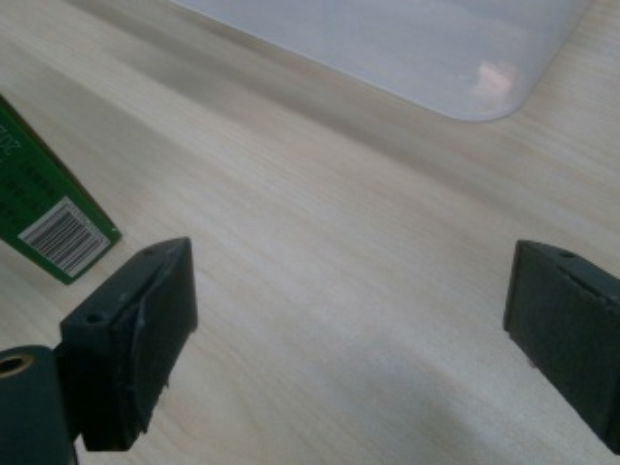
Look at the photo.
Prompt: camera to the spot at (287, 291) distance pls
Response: About 15.5 cm.

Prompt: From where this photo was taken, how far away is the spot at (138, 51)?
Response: About 23.6 cm.

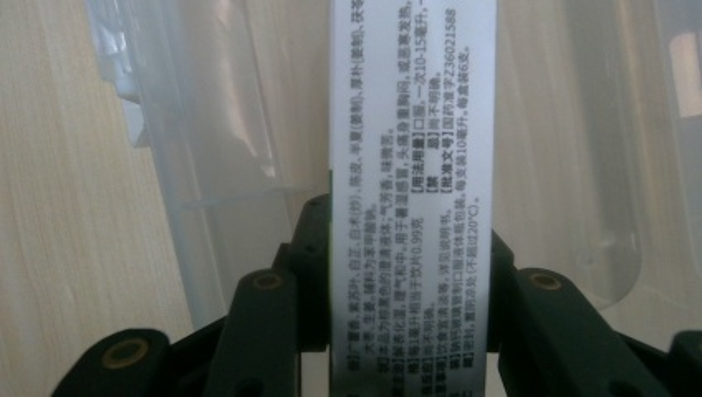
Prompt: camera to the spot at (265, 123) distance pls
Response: About 19.1 cm.

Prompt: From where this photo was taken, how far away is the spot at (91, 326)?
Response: About 19.9 cm.

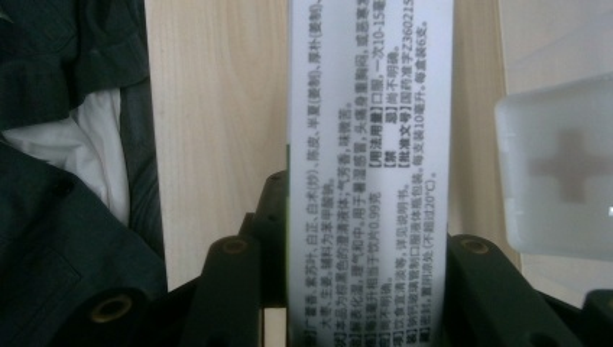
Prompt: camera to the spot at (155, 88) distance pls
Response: About 18.9 cm.

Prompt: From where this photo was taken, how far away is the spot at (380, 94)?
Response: About 6.1 cm.

